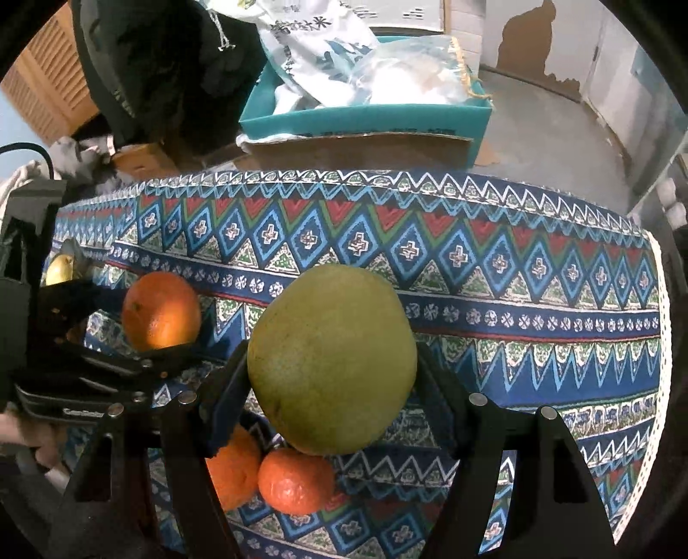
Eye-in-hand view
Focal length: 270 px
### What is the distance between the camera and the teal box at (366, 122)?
11.9 inches.

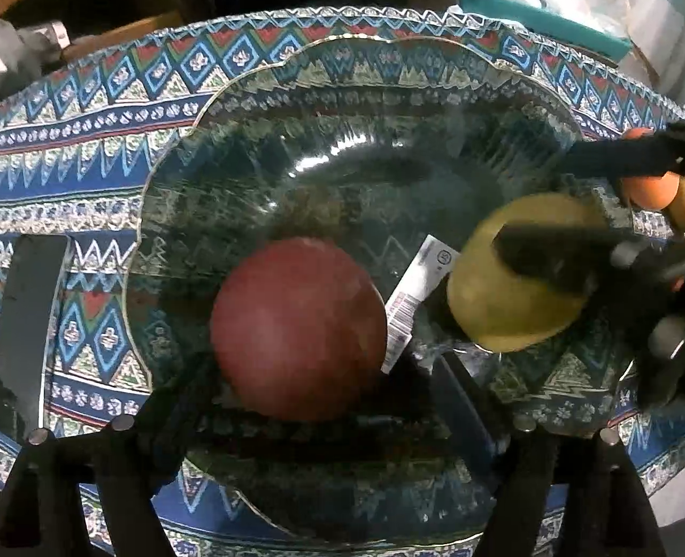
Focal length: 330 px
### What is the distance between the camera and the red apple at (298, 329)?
4.1 inches.

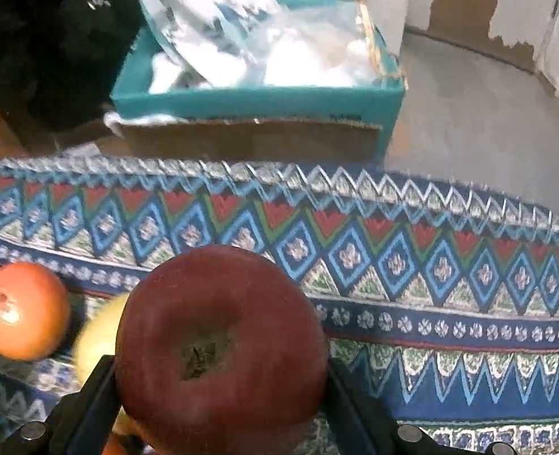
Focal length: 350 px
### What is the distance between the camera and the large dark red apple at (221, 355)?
3.3 inches.

